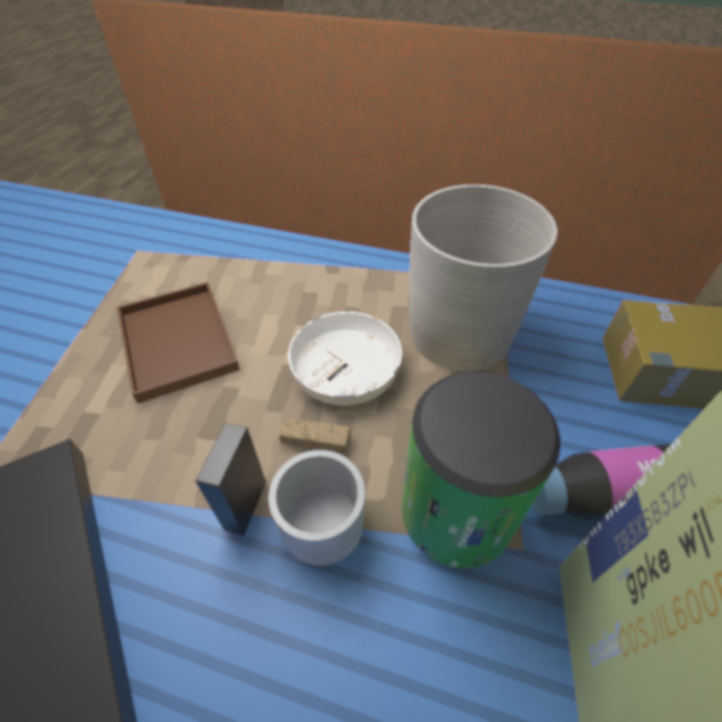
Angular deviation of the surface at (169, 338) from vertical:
90 deg
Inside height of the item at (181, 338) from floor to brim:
0.010 meters
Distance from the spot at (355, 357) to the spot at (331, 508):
0.133 meters
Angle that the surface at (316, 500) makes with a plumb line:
90 deg
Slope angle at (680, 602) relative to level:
90 deg
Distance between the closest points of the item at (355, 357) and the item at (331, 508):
0.060 meters
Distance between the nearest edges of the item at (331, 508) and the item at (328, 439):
0.026 meters
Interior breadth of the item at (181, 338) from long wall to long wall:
0.080 meters
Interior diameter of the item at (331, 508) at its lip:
0.049 meters
